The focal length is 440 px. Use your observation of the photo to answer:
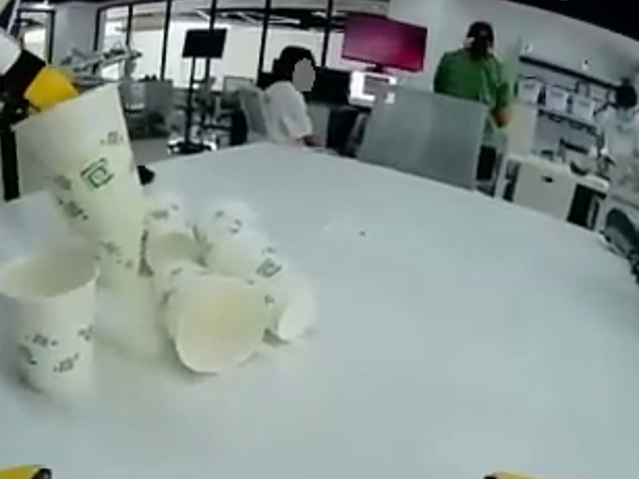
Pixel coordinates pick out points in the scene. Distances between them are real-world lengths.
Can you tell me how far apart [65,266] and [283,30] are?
5734 mm

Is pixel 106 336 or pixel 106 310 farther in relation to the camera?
pixel 106 310

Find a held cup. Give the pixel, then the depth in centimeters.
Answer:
(90, 166), 22.8 centimeters

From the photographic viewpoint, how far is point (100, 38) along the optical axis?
499.5cm

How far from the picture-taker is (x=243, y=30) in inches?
204.98

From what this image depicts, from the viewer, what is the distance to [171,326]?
0.29 metres

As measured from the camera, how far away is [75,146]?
0.22 metres

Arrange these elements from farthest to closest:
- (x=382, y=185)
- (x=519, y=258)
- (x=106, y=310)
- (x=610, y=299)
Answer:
(x=382, y=185) → (x=519, y=258) → (x=610, y=299) → (x=106, y=310)

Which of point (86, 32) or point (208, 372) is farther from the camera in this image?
point (86, 32)

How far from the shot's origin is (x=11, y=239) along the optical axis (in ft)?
1.49

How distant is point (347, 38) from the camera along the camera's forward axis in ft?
9.54

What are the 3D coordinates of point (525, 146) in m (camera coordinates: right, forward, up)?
(1.491, 2.845, 0.678)

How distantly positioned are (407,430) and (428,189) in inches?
33.47

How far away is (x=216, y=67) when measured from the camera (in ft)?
17.30

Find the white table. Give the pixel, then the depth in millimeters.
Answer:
(469, 357), 381 millimeters

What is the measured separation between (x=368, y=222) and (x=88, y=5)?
238.89 inches

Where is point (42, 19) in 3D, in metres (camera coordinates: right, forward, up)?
(-3.506, 4.376, 3.014)

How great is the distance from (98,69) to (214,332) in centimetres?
546.0

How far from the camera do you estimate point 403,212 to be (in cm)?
81.4
